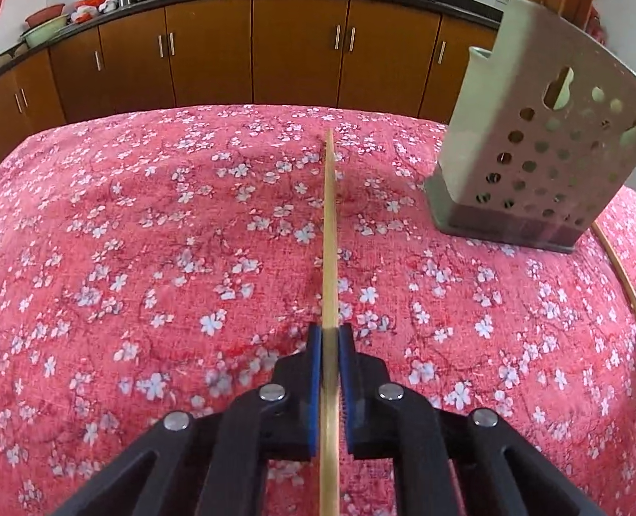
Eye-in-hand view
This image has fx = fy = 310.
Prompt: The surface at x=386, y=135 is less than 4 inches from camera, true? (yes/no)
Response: No.

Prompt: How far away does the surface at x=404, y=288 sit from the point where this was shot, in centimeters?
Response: Approximately 14.7 centimeters.

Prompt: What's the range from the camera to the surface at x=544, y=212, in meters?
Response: It's 0.155 meters away.

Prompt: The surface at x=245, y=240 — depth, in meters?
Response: The surface at x=245, y=240 sits about 0.159 meters away.

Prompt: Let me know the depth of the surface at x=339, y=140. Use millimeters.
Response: That's 228 millimeters.

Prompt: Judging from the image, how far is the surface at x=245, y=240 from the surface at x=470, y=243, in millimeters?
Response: Just about 132 millimeters.

